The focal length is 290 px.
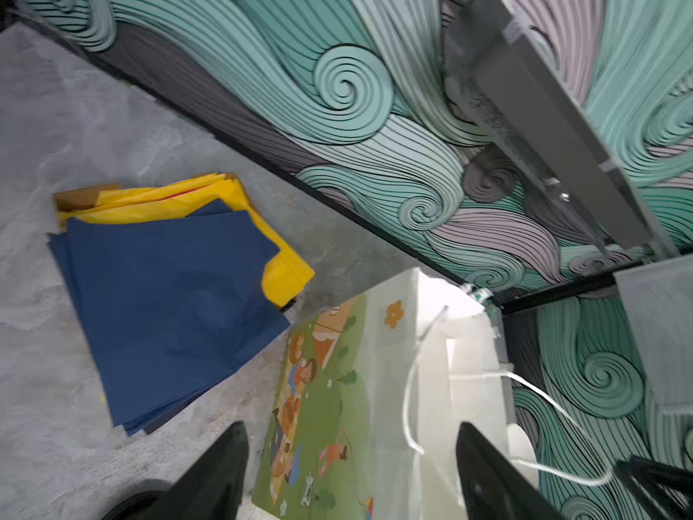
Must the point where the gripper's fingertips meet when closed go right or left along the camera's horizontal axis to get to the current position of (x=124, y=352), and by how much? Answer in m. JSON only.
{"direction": "left", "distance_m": 0.206}

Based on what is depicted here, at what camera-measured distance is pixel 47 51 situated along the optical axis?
0.41m

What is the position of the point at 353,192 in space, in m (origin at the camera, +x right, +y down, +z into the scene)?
(0.016, -0.137, 0.639)

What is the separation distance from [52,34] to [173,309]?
43.9cm

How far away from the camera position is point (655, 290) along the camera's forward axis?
1.972ft

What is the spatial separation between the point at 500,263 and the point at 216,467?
85.3cm

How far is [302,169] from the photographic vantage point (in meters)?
0.60

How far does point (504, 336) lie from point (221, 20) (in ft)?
3.05

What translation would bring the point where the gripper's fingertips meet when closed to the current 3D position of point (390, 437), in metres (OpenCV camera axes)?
(0.033, 0.074, 0.127)

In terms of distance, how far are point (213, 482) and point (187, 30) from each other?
54.7 centimetres

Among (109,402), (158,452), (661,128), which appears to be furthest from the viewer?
(661,128)

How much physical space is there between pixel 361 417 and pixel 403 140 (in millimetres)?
443

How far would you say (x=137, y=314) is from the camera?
0.29 meters

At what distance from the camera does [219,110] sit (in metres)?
0.52

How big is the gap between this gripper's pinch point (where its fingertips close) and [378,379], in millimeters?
170

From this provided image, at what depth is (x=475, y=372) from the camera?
299 mm

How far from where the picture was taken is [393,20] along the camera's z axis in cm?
39.3

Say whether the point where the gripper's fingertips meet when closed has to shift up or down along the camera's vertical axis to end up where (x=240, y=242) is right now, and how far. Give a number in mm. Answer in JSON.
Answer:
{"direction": "up", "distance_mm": 75}

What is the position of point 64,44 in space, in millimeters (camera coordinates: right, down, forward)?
(-408, -292, 439)

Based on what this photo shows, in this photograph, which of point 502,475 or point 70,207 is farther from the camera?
point 70,207

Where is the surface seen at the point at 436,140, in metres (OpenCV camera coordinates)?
(0.163, -0.200, 0.525)

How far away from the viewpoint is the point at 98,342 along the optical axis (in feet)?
0.87

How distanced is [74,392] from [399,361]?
0.34m

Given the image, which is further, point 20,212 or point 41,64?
point 41,64

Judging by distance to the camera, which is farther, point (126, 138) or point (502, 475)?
point (126, 138)

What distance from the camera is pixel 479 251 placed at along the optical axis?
2.498ft

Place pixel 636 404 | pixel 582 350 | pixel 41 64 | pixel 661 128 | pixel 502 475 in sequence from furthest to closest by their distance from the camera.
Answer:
pixel 582 350 → pixel 636 404 → pixel 661 128 → pixel 41 64 → pixel 502 475
